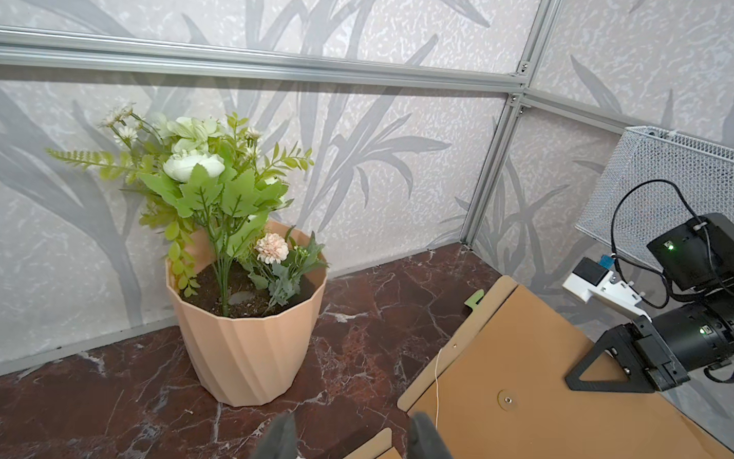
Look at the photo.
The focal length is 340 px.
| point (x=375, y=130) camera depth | 67.1 cm |
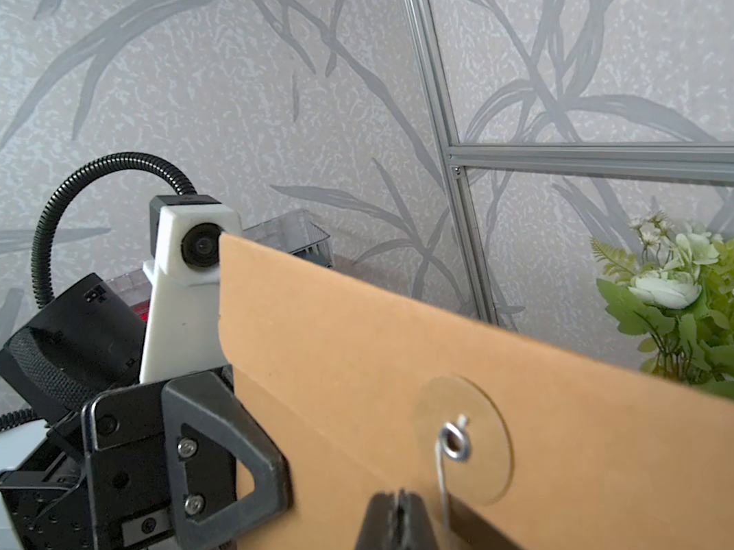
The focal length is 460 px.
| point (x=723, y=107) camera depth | 44.6 cm |
